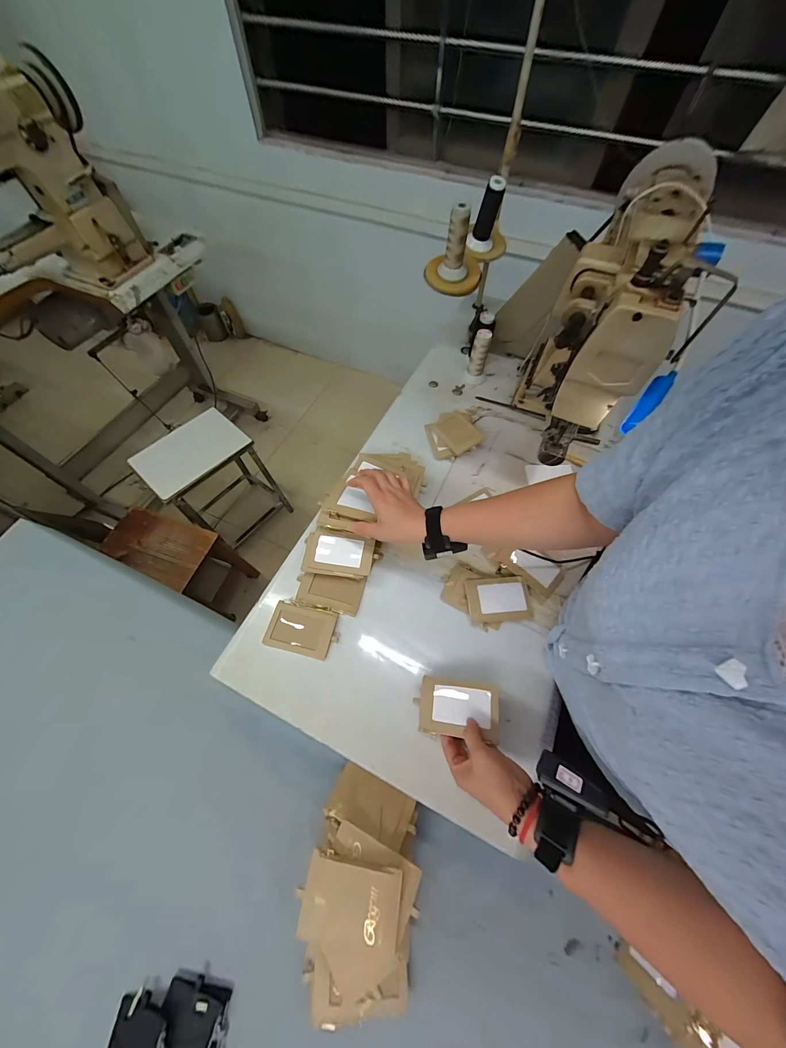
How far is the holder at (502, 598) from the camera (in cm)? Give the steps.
Opposite edges: (467, 601), (529, 601)
True size ≈ 10.8 cm
Size in pixels = 529 − 467 = 62 px
Focal length ≈ 330 px
Depth = focal length × true size ÷ size in pixels = 330 × 10.8 ÷ 62 = 57.5 cm
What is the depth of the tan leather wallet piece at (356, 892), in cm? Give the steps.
Opposite edges: (300, 898), (400, 898)
True size ≈ 11.4 cm
Size in pixels = 400 − 300 = 100 px
Depth = focal length × true size ÷ size in pixels = 330 × 11.4 ÷ 100 = 37.6 cm
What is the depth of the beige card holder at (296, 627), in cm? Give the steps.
Opposite edges: (270, 620), (333, 637)
True size ≈ 11.0 cm
Size in pixels = √((333 − 270)² + (637 − 620)²) = 65 px
Depth = focal length × true size ÷ size in pixels = 330 × 11.0 ÷ 65 = 55.8 cm
